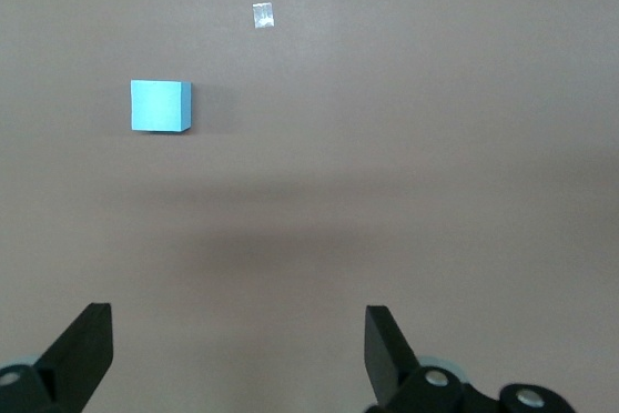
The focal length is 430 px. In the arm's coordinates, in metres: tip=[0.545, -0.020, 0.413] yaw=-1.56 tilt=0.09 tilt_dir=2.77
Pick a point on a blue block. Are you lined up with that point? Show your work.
Blue block: at (161, 102)
Spot straight below the gripper: (270, 144)
Gap right in the picture ≈ -0.131 m
Gap up in the picture ≈ 0.061 m
Picture right, in the arm's axes = (cos(yaw), sin(yaw)) = (cos(-1.56), sin(-1.56)) = (0.011, -1.000)
Picture up, in the arm's axes = (-sin(yaw), cos(yaw)) = (1.000, 0.011)
Move = gap right × picture right + gap up × picture up = -0.131 × (0.011, -1.000) + 0.061 × (1.000, 0.011) = (0.060, 0.132) m
New position = tip + move = (0.545, -0.020) + (0.060, 0.132) = (0.605, 0.112) m
Distance to move = √(0.060² + 0.132²) = 0.145 m
Lined up (within 0.02 m)? 0.145 ≥ 0.02, so no
